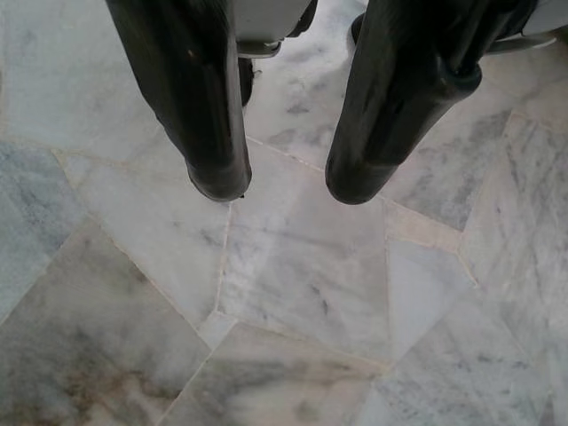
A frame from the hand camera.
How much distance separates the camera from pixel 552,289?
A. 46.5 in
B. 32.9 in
B.
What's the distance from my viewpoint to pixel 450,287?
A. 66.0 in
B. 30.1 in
B.
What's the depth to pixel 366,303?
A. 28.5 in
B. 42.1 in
A.
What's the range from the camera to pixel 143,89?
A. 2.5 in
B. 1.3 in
A.
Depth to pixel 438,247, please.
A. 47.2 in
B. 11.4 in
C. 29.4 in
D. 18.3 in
C.
